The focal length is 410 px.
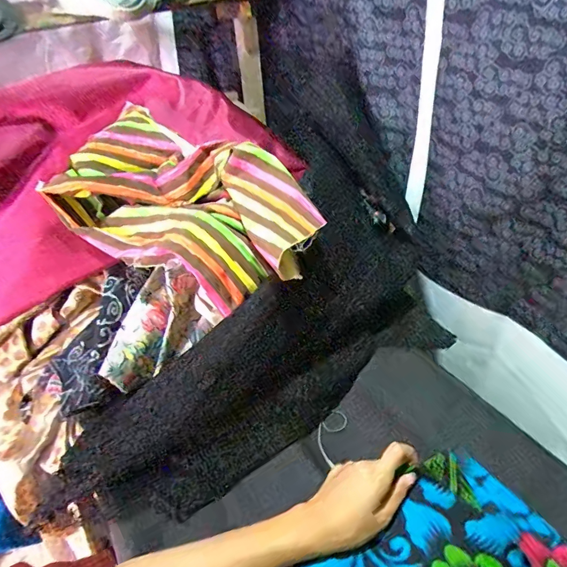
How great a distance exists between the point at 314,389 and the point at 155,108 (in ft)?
1.773

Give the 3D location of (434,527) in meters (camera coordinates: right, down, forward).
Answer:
(0.148, 0.239, 0.398)

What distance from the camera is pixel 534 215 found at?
0.601 m

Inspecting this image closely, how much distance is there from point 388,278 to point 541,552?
377 mm

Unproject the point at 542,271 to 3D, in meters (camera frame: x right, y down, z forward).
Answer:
(0.397, -0.018, 0.624)

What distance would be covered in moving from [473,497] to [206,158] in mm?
510

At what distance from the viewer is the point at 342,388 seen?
0.593 meters

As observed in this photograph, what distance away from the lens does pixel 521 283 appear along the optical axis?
2.150 feet

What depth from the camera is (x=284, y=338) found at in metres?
0.543

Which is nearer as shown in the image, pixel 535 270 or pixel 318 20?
pixel 535 270

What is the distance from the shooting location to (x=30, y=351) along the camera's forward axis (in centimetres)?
58.8

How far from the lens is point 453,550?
38.2 cm

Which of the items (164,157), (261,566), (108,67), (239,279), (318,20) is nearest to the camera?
(261,566)

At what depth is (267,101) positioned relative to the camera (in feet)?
3.479

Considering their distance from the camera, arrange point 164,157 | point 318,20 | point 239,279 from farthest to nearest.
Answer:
1. point 318,20
2. point 164,157
3. point 239,279

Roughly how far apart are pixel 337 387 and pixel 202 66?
4.015ft

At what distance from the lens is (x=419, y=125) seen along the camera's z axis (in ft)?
2.273

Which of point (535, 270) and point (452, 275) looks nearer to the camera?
point (535, 270)

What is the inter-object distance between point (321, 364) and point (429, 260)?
31.6 centimetres

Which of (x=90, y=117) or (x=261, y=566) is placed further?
(x=90, y=117)

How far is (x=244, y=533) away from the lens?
15.60 inches

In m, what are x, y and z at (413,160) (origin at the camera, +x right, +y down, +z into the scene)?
(0.231, -0.219, 0.725)

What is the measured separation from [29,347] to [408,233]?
25.42 inches
